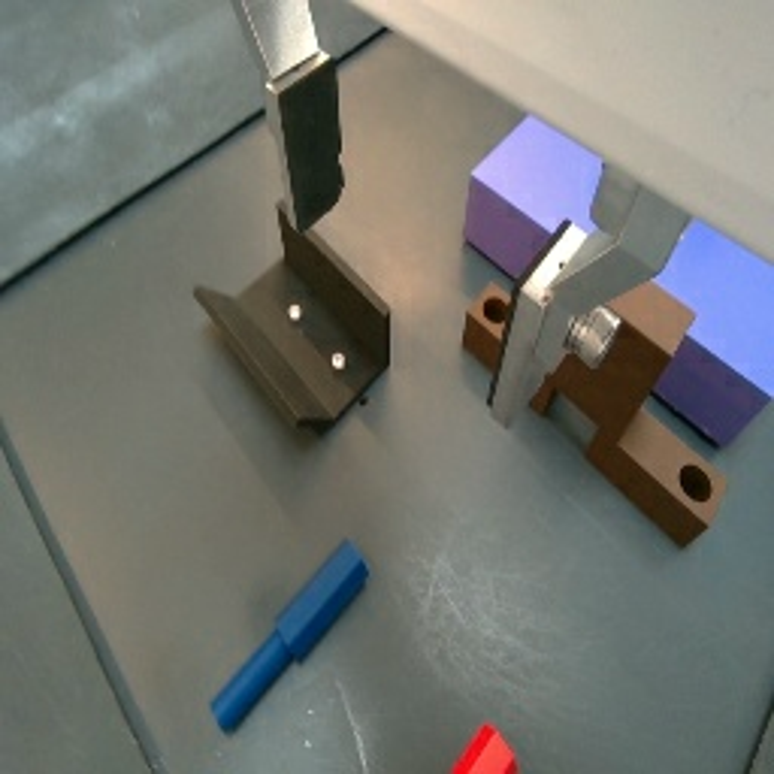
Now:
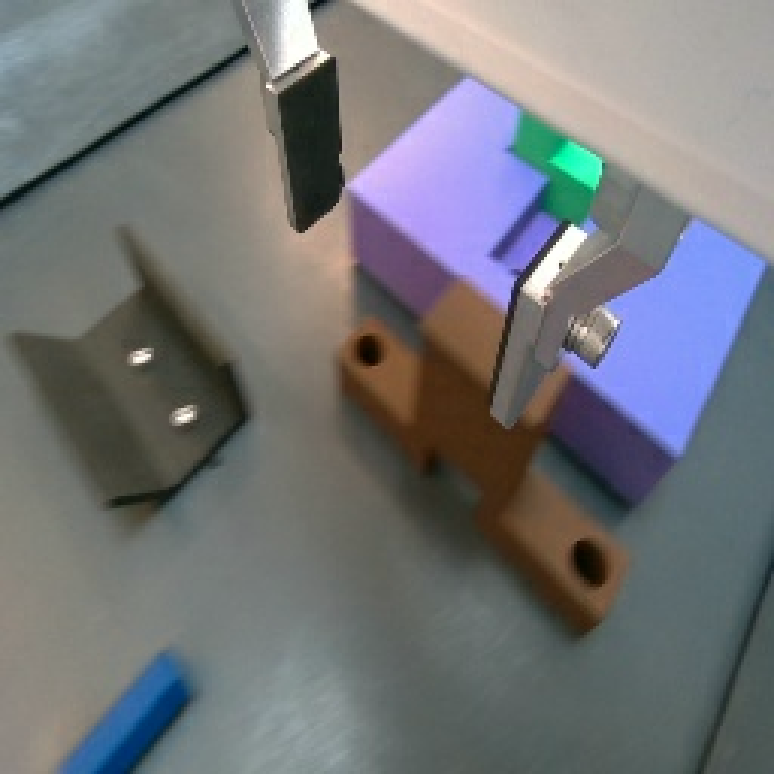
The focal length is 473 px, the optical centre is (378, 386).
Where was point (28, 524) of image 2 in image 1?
[214, 444]
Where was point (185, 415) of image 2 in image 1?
[338, 361]
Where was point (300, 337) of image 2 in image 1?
[424, 302]
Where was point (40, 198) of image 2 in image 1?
[185, 179]
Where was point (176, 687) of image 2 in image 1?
[361, 567]
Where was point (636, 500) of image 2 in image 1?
[725, 442]
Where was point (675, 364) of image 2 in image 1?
[765, 325]
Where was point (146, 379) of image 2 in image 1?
[300, 330]
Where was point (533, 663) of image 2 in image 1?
[644, 567]
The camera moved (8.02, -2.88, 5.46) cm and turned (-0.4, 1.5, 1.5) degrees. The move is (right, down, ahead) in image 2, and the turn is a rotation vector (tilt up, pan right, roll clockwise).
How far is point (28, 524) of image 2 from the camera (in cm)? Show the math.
In image 1: (214, 444)
Lens distortion: small, but non-square pixels can throw off triangulation
Depth by eye ≈ 27.0 cm
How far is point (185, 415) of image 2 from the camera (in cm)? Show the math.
In image 1: (338, 361)
Lens distortion: small
With the camera's turn undone = (338, 361) rotated by (0.4, -1.5, -1.5) degrees = (325, 359)
Shift in x = 325 − 185 = 140 px
Pixels from centre = 325 − 378 = -53 px
Depth = (focal length × move right − pixels from centre × move ahead) / shift = (473 × 8.02 − (-53) × 5.46) / 140 = (3793.46 − (-289.38)) / 140 = 4082.84 / 140 = 29.2 cm
